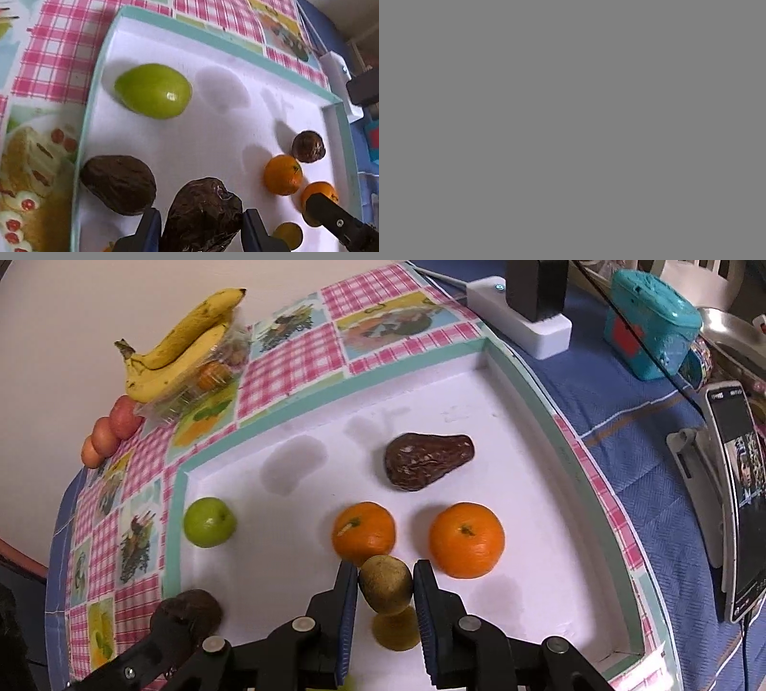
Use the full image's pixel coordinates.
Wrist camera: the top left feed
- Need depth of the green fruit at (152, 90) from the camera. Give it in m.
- 0.16 m
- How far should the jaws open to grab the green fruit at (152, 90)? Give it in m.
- 0.04 m
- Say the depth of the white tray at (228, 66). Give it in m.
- 0.25 m
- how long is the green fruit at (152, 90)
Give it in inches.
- 2 in
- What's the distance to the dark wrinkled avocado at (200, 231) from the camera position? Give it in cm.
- 11 cm
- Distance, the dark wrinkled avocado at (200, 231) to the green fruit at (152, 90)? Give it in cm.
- 10 cm
